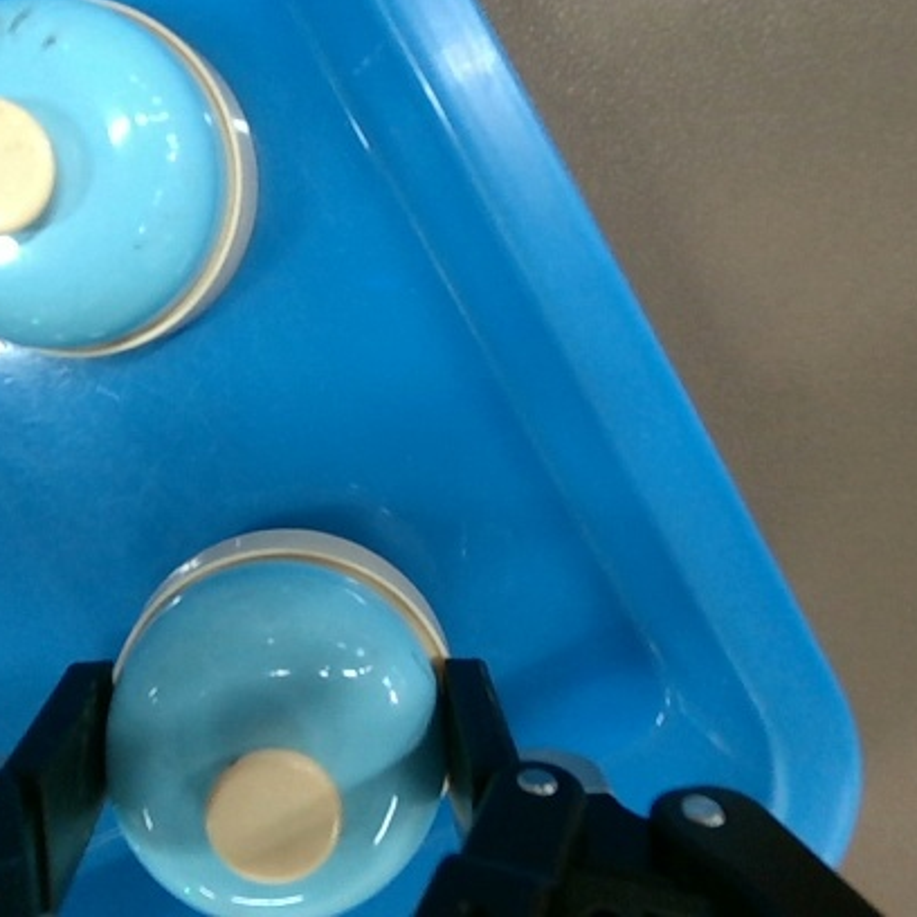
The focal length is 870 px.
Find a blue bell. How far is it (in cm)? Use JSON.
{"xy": [273, 740], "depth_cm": 12.9}
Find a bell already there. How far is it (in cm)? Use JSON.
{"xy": [61, 176], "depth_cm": 12.9}
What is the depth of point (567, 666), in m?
0.173
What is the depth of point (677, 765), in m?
0.159
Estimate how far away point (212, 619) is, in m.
0.139
